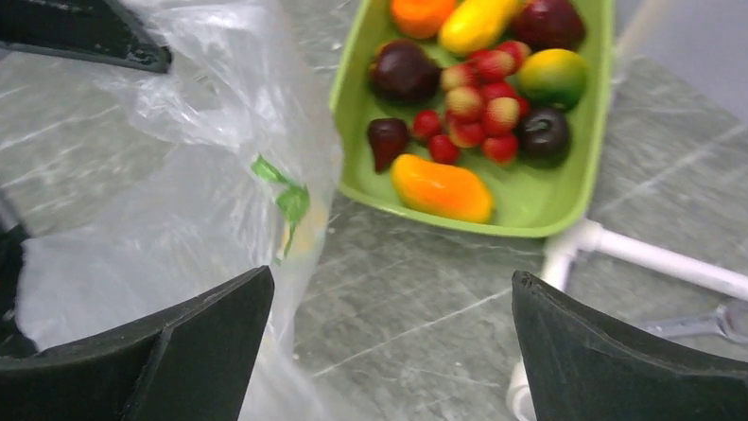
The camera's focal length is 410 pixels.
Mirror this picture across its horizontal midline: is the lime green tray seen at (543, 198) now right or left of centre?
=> right
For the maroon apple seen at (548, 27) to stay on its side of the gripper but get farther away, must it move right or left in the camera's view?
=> right
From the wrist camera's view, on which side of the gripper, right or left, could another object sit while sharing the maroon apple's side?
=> right
